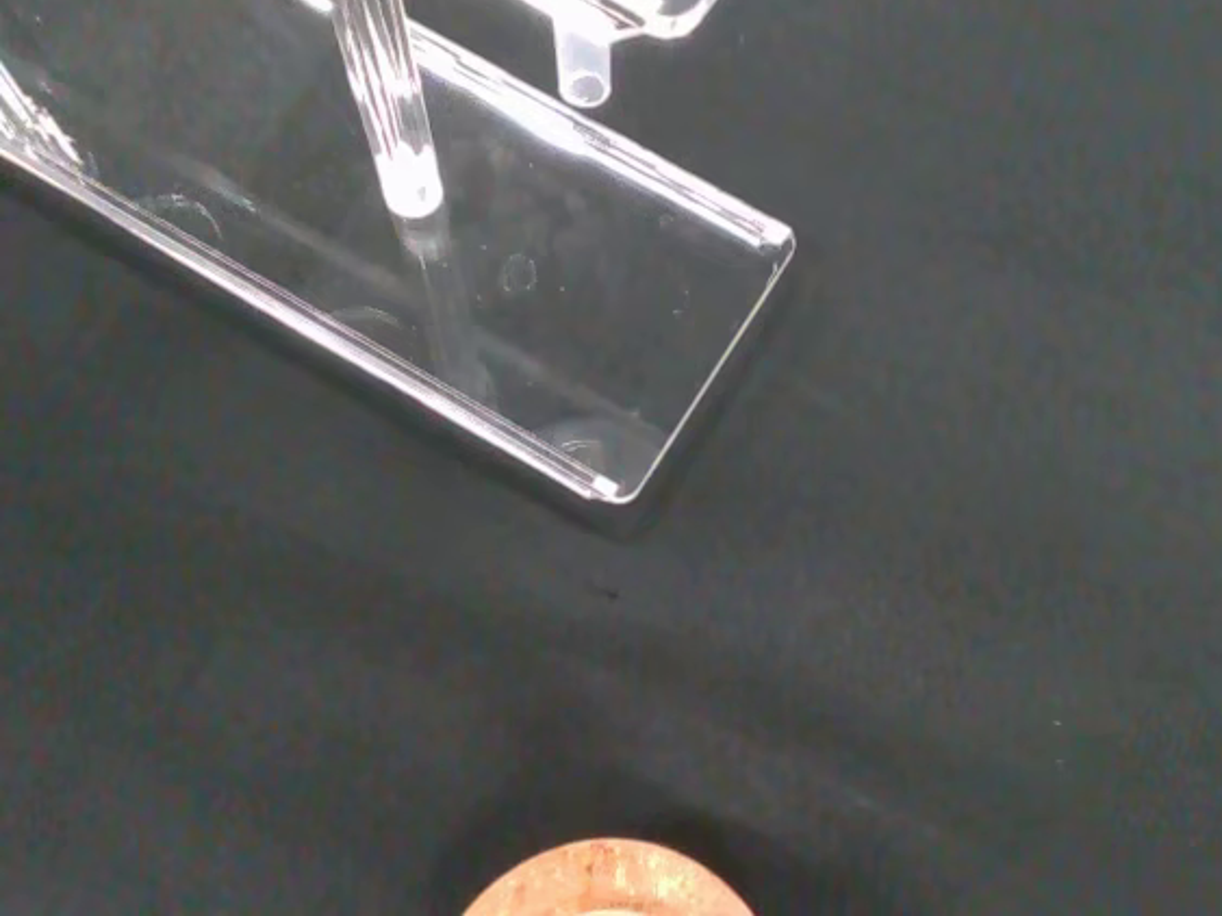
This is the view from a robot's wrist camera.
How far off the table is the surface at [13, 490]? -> 0.0 cm
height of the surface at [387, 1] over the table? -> 8.7 cm
